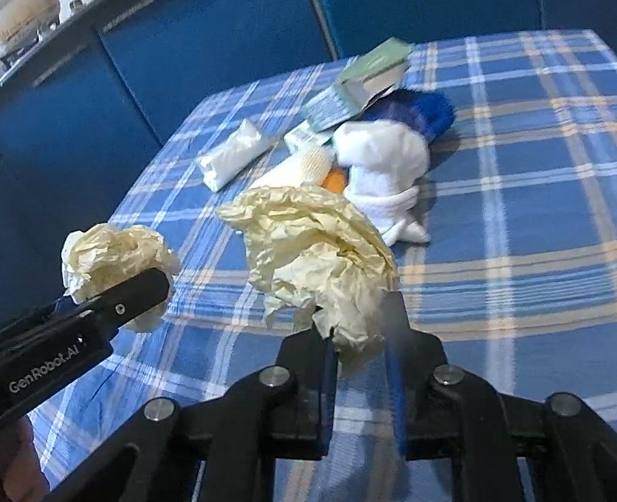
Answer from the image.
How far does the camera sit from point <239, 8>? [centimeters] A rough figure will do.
Close to 54 cm.
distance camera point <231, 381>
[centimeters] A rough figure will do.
21 cm.
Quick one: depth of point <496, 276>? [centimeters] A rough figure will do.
About 18 cm.
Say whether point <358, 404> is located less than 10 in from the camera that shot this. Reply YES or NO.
YES.
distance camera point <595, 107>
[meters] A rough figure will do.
That's 0.22 m.
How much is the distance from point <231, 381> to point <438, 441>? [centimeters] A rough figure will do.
Approximately 16 cm.
